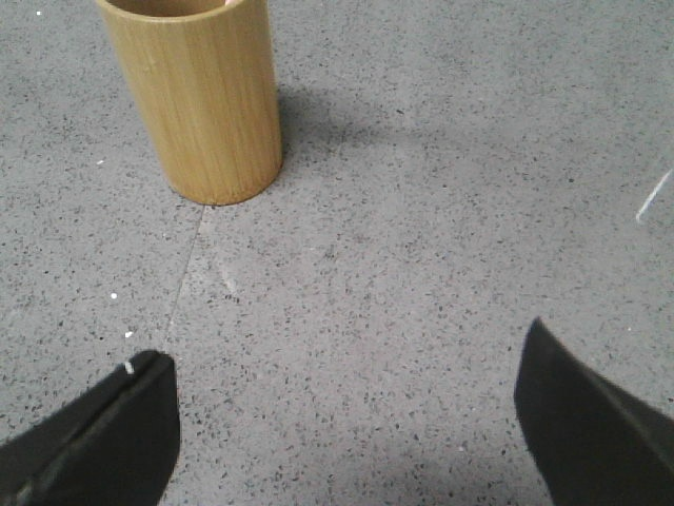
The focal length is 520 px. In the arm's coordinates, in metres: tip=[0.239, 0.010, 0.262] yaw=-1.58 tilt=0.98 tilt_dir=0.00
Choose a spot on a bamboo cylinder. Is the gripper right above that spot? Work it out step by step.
Bamboo cylinder: at (195, 57)
Spot straight below the gripper: (356, 502)
Gap right in the picture ≈ -0.067 m
Gap up in the picture ≈ 0.171 m
Picture right, in the arm's axes = (cos(yaw), sin(yaw)) = (cos(-1.58), sin(-1.58)) = (-0.009, -1.000)
Picture up, in the arm's axes = (-sin(yaw), cos(yaw)) = (1.000, -0.009)
Move = gap right × picture right + gap up × picture up = -0.067 × (-0.009, -1.000) + 0.171 × (1.000, -0.009) = (0.172, 0.065) m
Goal = tip + move = (0.239, 0.010) + (0.172, 0.065) = (0.411, 0.075) m
Length of the move = √(0.172² + 0.065²) = 0.184 m
Lined up (within 0.02 m)? 0.184 ≥ 0.02, so no
